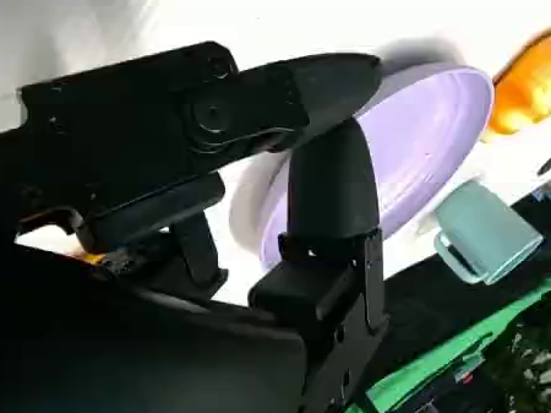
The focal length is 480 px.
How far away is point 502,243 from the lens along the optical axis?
464 mm

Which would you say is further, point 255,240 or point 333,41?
point 255,240

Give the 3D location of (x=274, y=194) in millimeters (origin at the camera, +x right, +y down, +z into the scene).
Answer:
(0, -7, 266)

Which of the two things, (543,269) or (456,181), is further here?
(543,269)

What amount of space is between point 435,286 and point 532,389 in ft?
10.037

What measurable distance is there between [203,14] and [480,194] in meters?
0.408

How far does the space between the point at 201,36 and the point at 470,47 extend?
19.9 centimetres

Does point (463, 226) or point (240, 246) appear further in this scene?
point (463, 226)

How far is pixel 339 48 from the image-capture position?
24.0 centimetres

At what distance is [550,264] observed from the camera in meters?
1.058

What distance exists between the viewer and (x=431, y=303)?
0.916 m

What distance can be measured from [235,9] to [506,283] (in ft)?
3.211

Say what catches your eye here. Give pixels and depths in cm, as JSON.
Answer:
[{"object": "plate", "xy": [420, 142], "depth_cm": 36.4}]

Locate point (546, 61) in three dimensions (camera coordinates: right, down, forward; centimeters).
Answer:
(20.0, -10.7, 34.1)

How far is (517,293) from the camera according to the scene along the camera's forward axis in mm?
984

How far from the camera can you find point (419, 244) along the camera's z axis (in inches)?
22.89

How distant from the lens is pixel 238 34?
0.200 m

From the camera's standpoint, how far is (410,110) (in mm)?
317
